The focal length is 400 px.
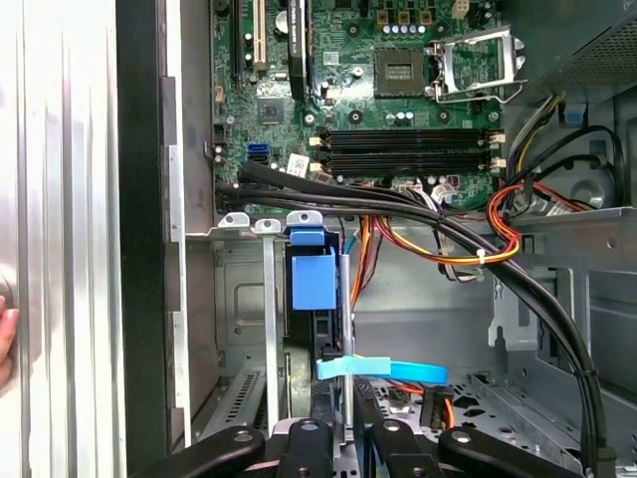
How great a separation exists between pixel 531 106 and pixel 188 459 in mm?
376

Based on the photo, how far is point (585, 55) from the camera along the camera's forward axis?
0.840ft

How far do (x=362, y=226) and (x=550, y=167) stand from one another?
0.193m

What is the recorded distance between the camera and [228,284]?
34.4 centimetres

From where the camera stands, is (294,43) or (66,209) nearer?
(294,43)

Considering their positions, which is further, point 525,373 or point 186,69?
point 525,373

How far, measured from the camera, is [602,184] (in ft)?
1.127

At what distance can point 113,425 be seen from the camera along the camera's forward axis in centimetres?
34.7

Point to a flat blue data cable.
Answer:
[383, 367]

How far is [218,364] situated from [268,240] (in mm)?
172

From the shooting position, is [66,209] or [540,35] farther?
[66,209]

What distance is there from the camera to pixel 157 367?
6.81 inches

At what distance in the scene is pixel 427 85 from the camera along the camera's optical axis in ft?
1.093

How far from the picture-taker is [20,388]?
0.344 meters

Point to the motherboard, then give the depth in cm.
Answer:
(397, 110), 33.3 cm

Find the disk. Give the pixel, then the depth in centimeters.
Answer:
(316, 285), 19.1 centimeters

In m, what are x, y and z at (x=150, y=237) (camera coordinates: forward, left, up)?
(0.173, 0.074, 0.003)

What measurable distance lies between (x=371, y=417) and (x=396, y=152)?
251mm

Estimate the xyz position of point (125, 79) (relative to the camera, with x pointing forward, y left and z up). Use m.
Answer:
(0.174, 0.086, 0.073)

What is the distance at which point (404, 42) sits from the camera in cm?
33.3
